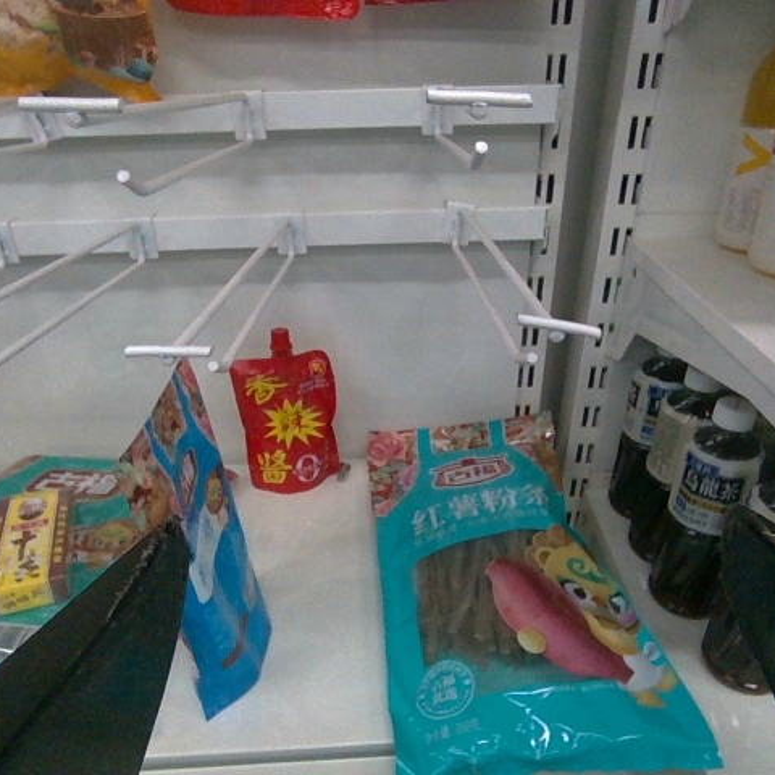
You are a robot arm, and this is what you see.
Right now, the teal snack bag near (525,615) is 39.8 cm from the gripper tips.
